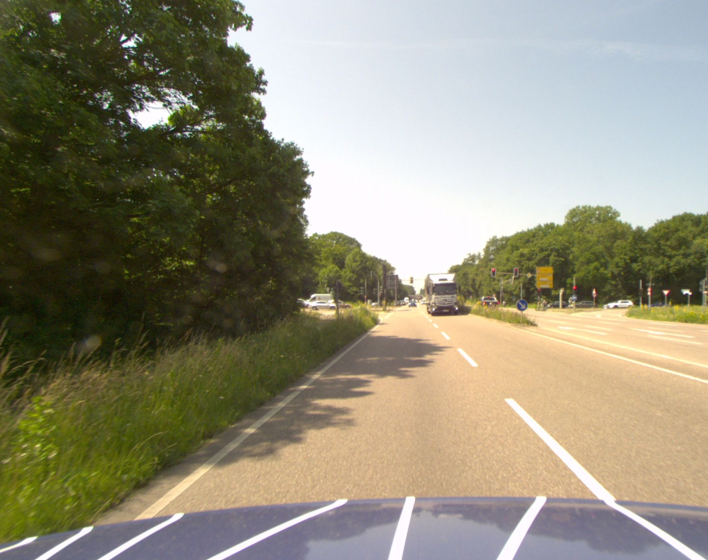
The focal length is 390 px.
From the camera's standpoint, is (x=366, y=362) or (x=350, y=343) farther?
(x=350, y=343)

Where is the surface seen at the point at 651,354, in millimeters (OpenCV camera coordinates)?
(8456, 2069, 9709)

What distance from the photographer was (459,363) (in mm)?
9573

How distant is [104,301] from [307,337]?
9131mm

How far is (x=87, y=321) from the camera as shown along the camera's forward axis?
12.7 meters

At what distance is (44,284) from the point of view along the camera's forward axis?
14.8 meters

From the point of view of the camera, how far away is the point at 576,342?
12469 millimetres

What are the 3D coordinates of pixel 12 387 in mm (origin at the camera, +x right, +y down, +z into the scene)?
(-7907, 2581, 10334)

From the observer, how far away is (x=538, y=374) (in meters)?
7.61

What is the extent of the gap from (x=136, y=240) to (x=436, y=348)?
1234 cm

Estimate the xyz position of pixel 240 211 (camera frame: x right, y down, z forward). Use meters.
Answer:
(-3.98, -2.47, 15.16)

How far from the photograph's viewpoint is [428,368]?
909 cm

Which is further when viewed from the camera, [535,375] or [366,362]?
[366,362]

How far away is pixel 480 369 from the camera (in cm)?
859

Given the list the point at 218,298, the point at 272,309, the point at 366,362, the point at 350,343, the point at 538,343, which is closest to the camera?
the point at 366,362

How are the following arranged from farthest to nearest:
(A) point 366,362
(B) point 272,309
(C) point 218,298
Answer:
(B) point 272,309 → (C) point 218,298 → (A) point 366,362

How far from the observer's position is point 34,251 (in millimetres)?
12770

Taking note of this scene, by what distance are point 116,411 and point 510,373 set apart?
700 centimetres

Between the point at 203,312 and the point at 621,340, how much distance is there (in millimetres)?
17209

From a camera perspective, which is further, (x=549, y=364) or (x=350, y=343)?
(x=350, y=343)

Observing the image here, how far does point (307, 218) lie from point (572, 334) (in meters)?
17.5

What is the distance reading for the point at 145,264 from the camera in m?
15.2

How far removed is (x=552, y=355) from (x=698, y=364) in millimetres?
3307
